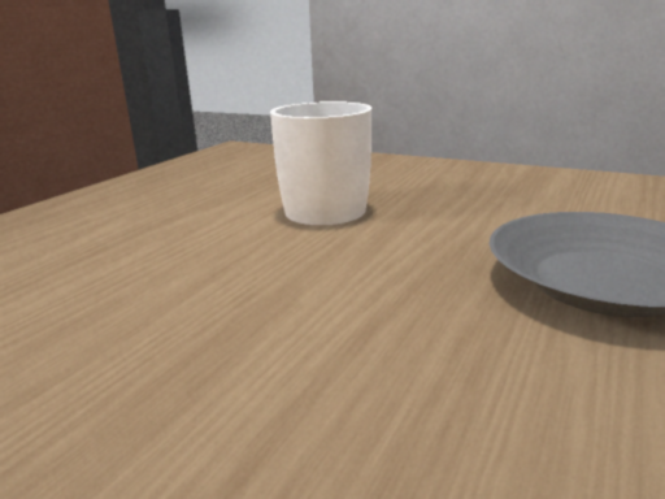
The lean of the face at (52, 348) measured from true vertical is 90°.
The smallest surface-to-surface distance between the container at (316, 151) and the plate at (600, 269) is 0.13 m.
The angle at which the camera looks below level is 23°.
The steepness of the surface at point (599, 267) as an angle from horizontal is 0°.
